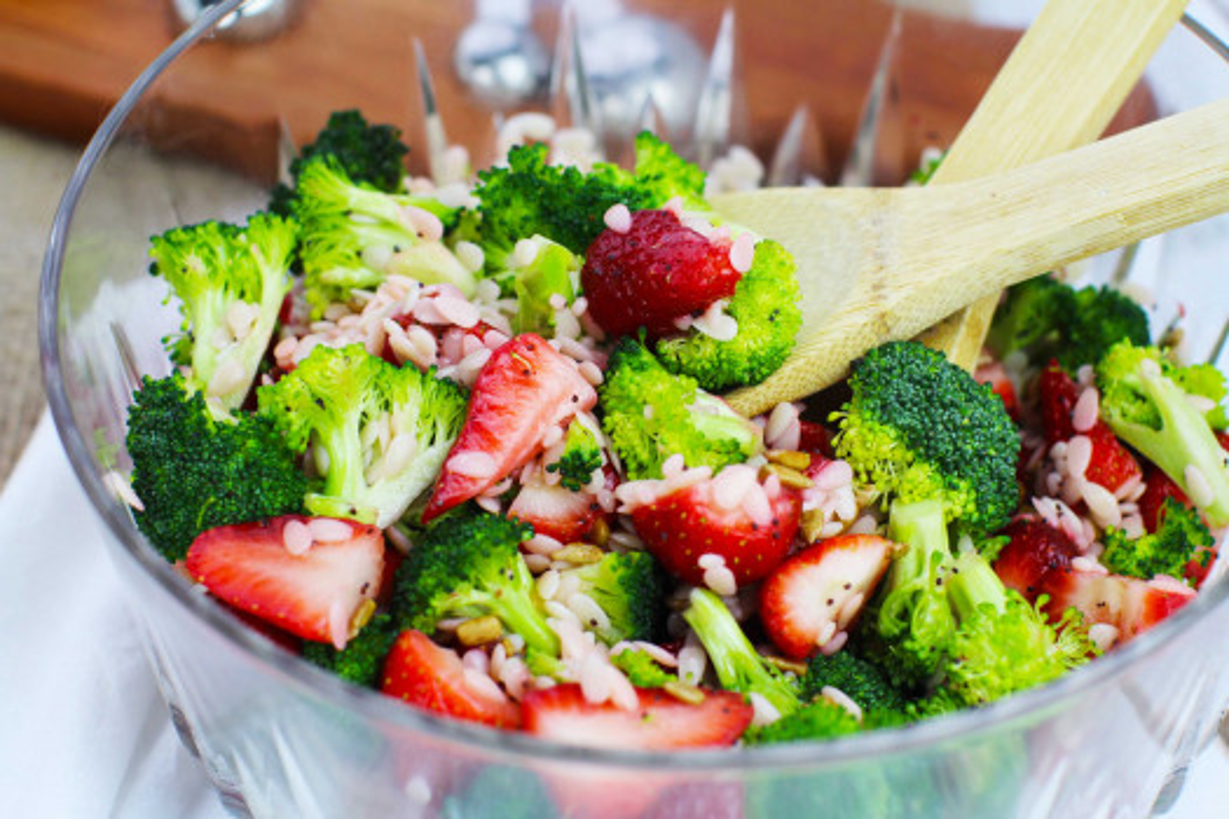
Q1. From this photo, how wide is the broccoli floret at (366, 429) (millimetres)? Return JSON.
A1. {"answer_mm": 32}

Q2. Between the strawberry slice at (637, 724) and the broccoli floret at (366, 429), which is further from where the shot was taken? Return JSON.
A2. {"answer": "broccoli floret"}

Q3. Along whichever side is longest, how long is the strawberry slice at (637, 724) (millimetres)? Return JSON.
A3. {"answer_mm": 34}

